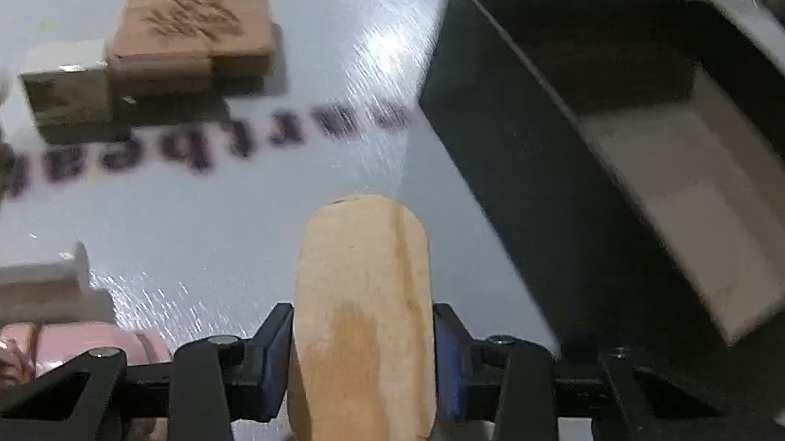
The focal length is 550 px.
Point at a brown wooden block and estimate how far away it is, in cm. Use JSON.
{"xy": [362, 393], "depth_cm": 11.6}
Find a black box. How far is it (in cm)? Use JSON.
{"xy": [665, 196], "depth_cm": 24.7}
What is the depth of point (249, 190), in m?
0.21
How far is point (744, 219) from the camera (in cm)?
24.6
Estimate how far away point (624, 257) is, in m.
0.15
